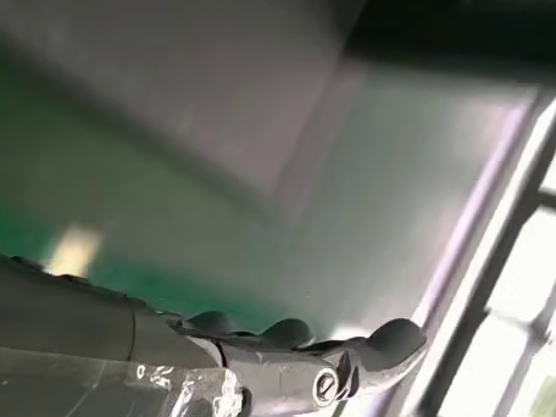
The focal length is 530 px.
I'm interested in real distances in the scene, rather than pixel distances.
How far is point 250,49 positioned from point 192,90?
0.058 m

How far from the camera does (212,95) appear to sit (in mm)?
388

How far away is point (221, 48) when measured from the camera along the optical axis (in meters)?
0.378

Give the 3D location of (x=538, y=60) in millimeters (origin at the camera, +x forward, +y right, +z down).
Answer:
(334, 169, -96)

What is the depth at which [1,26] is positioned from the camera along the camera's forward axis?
287 mm

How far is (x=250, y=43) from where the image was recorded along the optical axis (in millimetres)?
394

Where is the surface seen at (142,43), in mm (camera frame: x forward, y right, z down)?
(338, -87, -106)

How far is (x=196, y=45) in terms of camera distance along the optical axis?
14.36 inches

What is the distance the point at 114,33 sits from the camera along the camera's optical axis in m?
0.325

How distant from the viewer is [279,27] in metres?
0.405

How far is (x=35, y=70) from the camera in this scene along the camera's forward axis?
0.310 meters

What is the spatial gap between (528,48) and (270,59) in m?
0.185

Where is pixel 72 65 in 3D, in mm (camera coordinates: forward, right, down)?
(317, -123, -86)

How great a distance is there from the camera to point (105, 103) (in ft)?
1.121

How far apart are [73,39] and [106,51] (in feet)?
0.069
